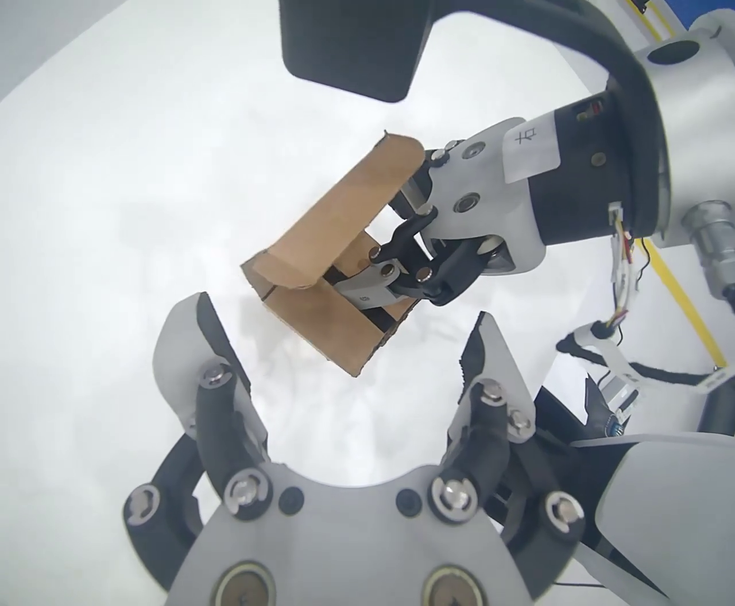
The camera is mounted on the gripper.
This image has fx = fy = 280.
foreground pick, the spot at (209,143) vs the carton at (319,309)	the carton at (319,309)
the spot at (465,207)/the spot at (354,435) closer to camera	the spot at (465,207)
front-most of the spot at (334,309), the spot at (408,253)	the spot at (408,253)
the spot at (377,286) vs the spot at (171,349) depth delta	6.1 centimetres
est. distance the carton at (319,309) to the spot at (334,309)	0.9 centimetres
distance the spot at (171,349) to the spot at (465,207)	12.6 centimetres
